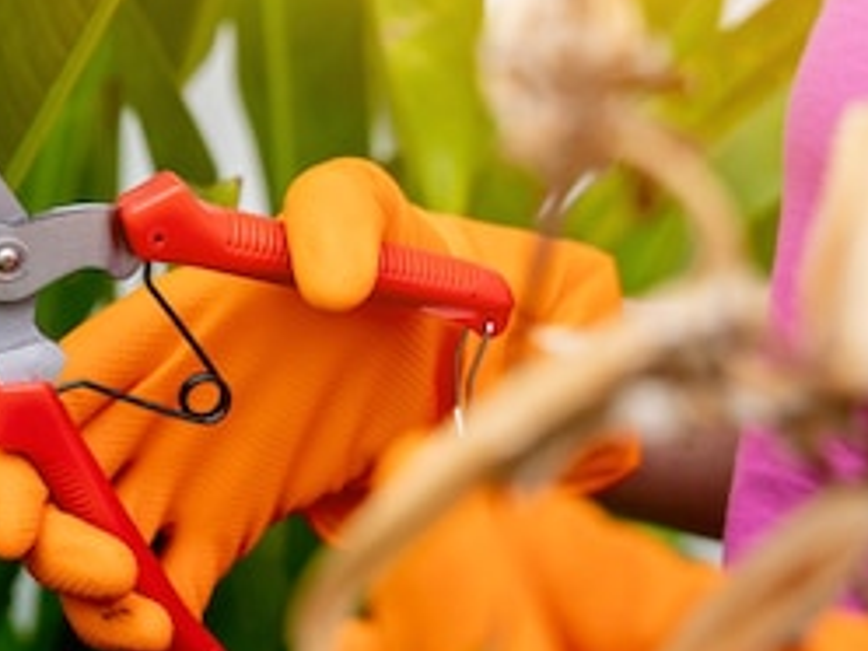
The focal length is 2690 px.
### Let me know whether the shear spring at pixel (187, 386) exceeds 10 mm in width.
yep

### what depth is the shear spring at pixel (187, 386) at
around 63.4 cm

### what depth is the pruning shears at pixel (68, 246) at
around 61.2 cm

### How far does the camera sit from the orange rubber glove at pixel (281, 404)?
around 64.2 cm

